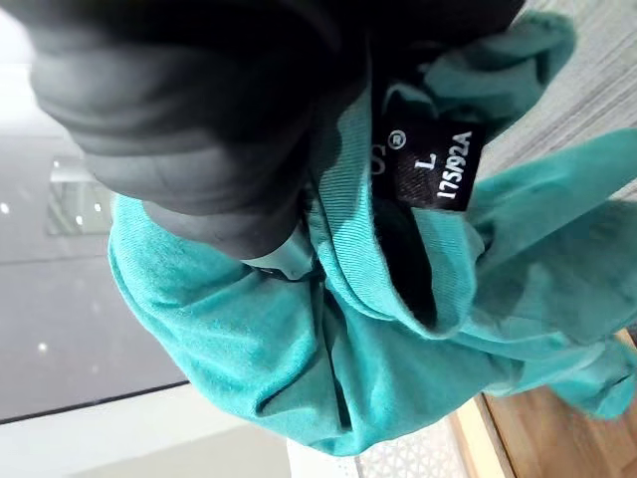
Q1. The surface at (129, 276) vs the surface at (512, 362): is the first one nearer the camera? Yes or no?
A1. Yes.

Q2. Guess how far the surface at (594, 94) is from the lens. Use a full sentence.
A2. The camera depth at the surface at (594, 94) is 0.498 metres.

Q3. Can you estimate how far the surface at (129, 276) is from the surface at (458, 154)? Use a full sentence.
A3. Measured point to point, the surface at (458, 154) and the surface at (129, 276) are 0.099 metres apart.

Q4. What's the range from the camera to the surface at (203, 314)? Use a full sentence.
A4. The distance from the camera to the surface at (203, 314) is 0.097 metres.

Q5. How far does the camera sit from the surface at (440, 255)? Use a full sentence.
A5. Looking through the camera, the surface at (440, 255) is about 0.086 metres away.

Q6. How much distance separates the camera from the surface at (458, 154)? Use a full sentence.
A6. The camera's distance to the surface at (458, 154) comes out to 0.075 metres.

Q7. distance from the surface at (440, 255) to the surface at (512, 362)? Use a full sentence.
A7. The straight-line distance between the surface at (440, 255) and the surface at (512, 362) is 0.112 metres.

